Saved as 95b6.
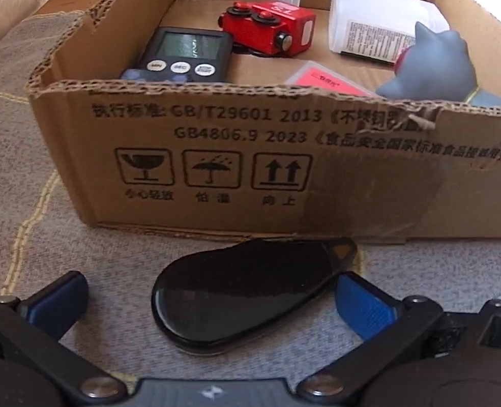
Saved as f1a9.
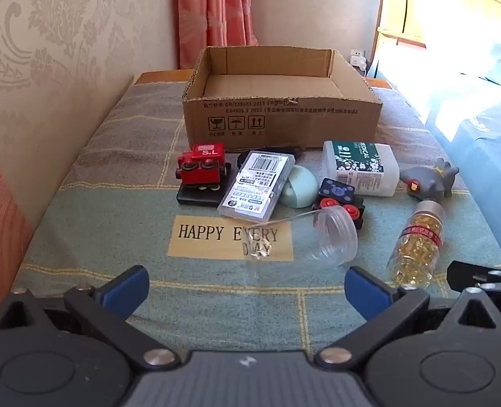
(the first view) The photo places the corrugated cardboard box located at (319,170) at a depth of 0.13 meters.
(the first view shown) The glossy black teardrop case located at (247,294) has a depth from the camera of 0.14 meters.
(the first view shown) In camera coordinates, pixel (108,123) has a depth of 0.11 meters.
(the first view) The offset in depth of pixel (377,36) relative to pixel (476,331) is 0.15 meters.
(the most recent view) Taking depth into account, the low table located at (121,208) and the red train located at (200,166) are 0.10 meters apart.
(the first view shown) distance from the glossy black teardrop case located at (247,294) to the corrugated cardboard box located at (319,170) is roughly 0.05 meters
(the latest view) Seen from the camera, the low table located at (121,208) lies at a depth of 0.31 meters.
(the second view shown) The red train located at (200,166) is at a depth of 0.31 meters.
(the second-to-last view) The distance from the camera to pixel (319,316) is 0.15 meters.
